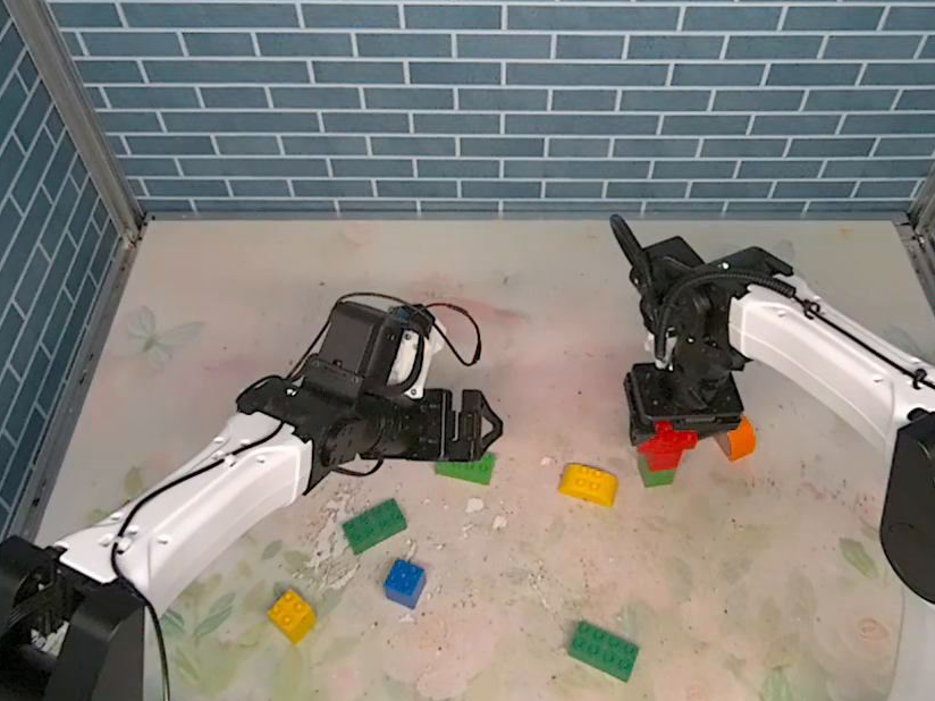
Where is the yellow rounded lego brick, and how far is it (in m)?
(580, 480), 0.950 m
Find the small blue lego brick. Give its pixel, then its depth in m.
(405, 582), 0.856 m
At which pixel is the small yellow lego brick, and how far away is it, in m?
(296, 618), 0.833 m
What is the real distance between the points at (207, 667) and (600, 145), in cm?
80.2
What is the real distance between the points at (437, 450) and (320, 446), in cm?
16.3
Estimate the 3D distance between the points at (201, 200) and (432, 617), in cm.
72.2
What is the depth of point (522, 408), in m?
1.032
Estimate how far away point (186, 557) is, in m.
0.500
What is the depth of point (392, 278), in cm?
117.4
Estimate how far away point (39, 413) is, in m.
1.043
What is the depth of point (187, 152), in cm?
118.0
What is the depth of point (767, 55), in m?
1.066
